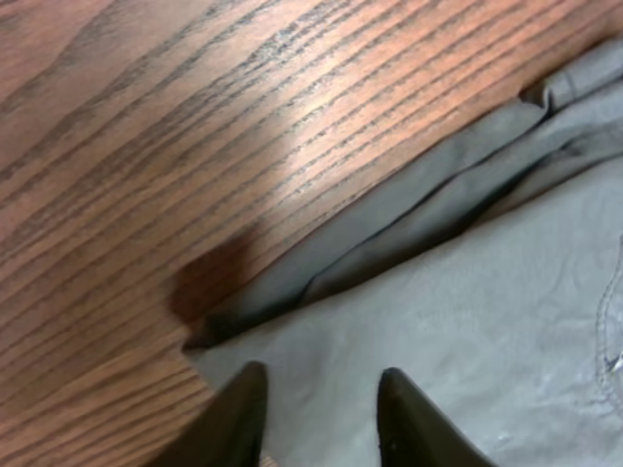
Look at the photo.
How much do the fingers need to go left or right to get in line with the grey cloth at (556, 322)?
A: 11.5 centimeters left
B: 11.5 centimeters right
B
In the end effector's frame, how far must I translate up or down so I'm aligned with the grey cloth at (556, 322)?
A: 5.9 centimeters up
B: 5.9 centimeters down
B
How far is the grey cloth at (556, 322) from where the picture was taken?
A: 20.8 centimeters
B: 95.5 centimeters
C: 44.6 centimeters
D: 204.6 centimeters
A
